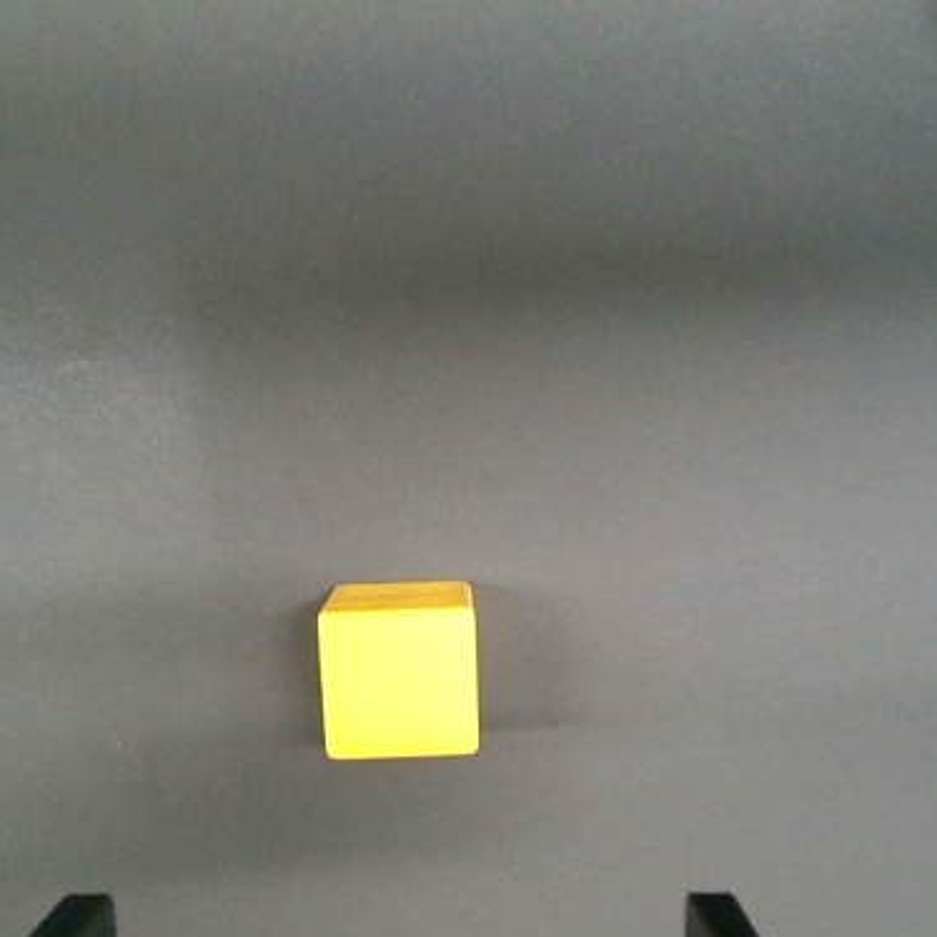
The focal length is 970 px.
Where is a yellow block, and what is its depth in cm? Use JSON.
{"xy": [397, 642], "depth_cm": 30.8}
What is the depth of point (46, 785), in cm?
37.0
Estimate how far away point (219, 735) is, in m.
0.37
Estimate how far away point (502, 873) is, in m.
0.38
